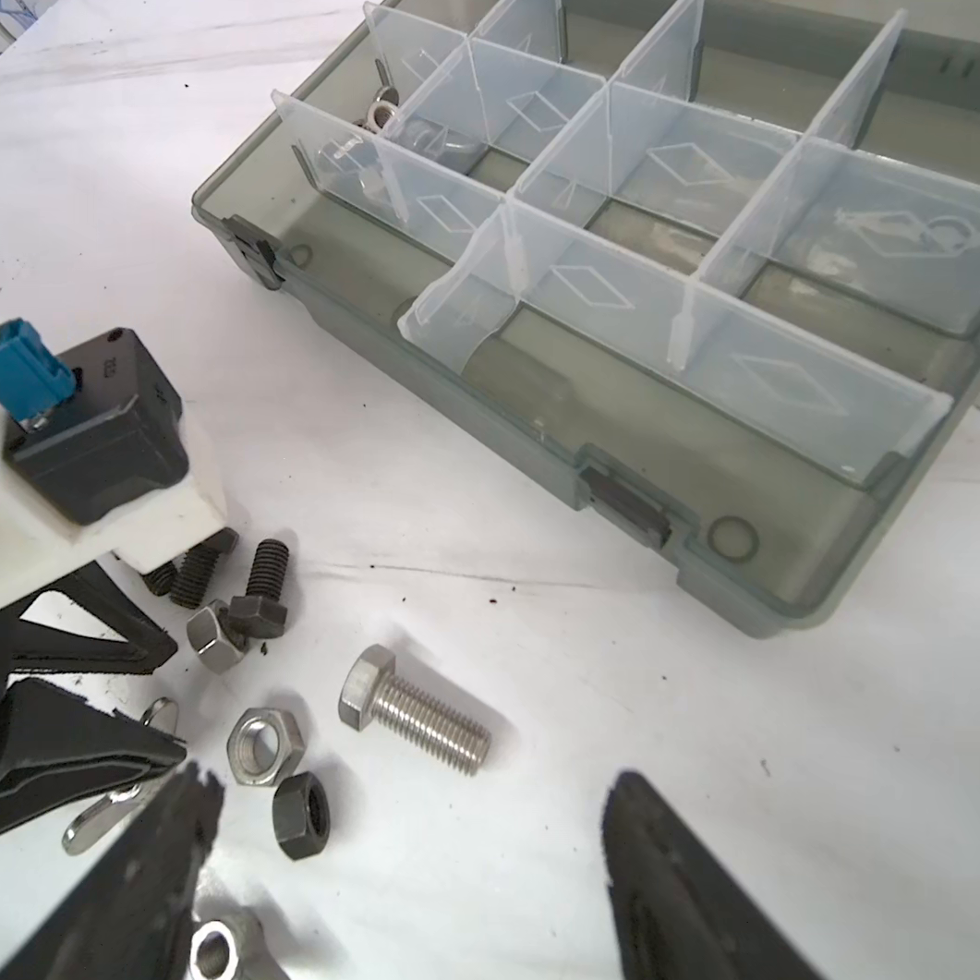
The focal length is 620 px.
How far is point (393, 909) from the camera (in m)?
0.20
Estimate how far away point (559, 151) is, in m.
0.23
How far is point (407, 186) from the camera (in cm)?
27.3
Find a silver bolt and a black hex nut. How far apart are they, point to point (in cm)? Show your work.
Silver bolt: at (381, 699), depth ≈ 20.6 cm
Black hex nut: at (302, 803), depth ≈ 20.0 cm
Offset in the image plane ≈ 3.8 cm
Depth offset = 20.6 - 20.0 = 0.6 cm
Total distance = √(offset in the image plane² + depth offset²) = √(3.8² + 0.6²) = 3.8 cm
